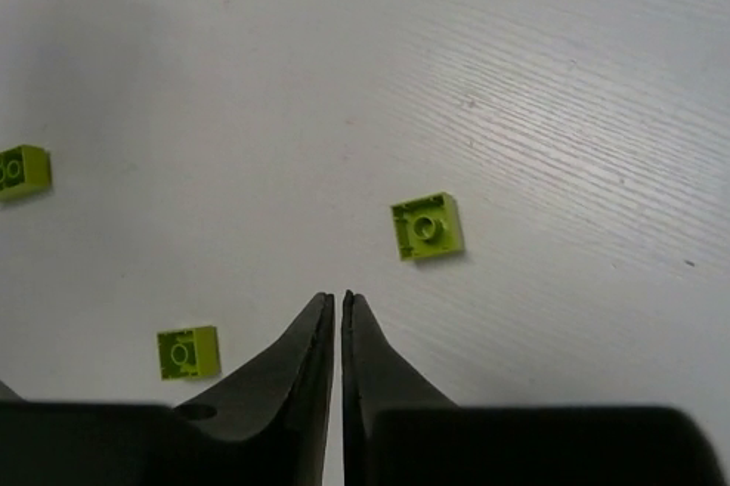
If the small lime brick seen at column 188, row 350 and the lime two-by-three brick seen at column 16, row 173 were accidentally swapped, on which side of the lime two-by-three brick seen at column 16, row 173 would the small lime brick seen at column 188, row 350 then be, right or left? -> left
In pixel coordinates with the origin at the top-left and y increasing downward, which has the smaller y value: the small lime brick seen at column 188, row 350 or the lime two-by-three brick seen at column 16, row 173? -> the lime two-by-three brick
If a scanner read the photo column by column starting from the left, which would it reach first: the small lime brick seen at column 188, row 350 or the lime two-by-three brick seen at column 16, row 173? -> the lime two-by-three brick
